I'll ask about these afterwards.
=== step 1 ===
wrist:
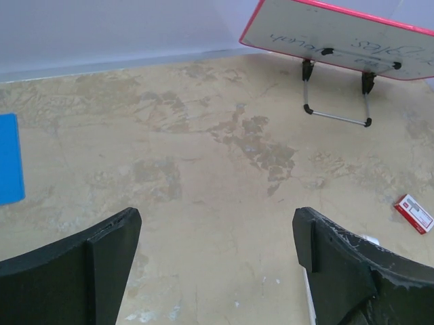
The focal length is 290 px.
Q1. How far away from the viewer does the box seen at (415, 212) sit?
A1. About 51.7 cm.

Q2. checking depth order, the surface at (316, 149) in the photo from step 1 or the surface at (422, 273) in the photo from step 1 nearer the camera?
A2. The surface at (422, 273) in the photo from step 1.

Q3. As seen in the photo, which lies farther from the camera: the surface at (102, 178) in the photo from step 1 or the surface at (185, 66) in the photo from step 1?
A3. The surface at (185, 66) in the photo from step 1.

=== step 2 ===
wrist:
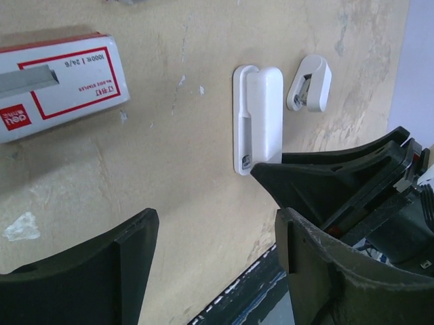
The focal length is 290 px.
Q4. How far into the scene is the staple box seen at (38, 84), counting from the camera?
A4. About 14.1 cm.

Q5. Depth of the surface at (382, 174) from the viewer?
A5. About 18.4 cm.

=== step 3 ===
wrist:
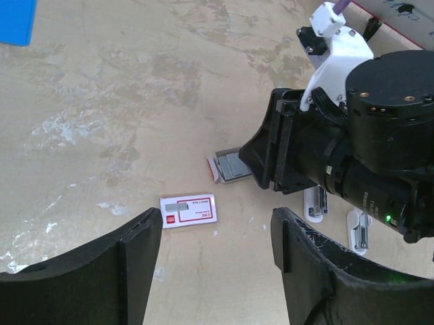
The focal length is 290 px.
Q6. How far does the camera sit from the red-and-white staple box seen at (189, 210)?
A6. About 36.5 cm.

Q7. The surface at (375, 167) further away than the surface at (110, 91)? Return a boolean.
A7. False

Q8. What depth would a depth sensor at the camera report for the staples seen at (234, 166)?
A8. About 40.6 cm.

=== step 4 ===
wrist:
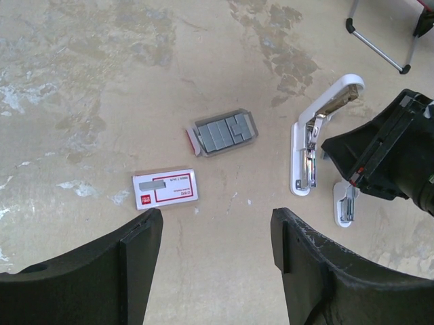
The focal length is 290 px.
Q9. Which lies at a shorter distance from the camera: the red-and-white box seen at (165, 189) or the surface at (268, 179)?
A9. The red-and-white box seen at (165, 189).

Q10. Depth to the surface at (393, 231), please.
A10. About 45.8 cm.

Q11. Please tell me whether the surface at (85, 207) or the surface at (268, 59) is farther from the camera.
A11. The surface at (268, 59).

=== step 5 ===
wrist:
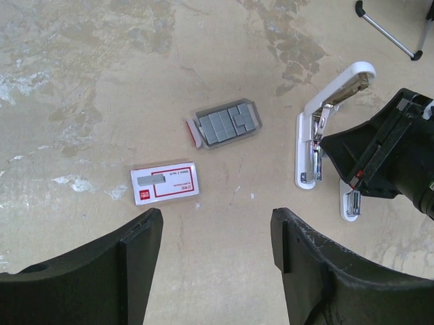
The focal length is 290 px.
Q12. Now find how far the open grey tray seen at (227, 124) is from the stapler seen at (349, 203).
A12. About 20.8 cm.

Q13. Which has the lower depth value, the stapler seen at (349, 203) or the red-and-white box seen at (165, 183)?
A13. The red-and-white box.

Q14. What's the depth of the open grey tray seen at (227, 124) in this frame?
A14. About 35.2 cm.

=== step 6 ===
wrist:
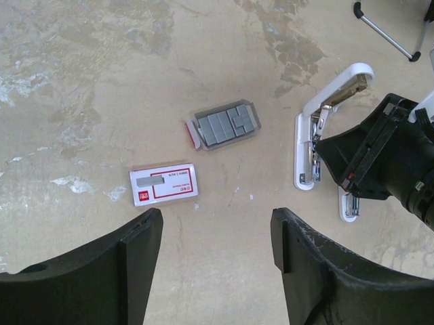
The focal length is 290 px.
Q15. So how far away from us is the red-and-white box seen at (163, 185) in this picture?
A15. About 31.4 cm.

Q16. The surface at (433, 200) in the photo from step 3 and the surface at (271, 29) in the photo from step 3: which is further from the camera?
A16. The surface at (271, 29) in the photo from step 3.

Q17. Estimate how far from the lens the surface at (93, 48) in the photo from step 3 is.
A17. About 41.2 cm.

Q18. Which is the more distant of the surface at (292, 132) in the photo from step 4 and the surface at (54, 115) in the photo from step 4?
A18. The surface at (292, 132) in the photo from step 4.

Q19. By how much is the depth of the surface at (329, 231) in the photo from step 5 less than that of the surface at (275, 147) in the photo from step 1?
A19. 15.7 cm.

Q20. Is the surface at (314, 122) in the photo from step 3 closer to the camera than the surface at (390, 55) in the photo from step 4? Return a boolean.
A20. True

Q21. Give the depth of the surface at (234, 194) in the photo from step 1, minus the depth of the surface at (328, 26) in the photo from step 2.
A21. 12.9 cm.

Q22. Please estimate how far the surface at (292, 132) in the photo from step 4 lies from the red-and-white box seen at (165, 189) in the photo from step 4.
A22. About 19.7 cm.

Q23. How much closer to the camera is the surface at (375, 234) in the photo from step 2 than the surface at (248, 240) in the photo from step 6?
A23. 15.0 cm.

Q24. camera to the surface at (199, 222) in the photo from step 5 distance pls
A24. About 33.7 cm.

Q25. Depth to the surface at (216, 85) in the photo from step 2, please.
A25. About 24.7 cm.

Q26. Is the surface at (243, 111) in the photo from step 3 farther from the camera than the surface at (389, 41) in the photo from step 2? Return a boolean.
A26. False

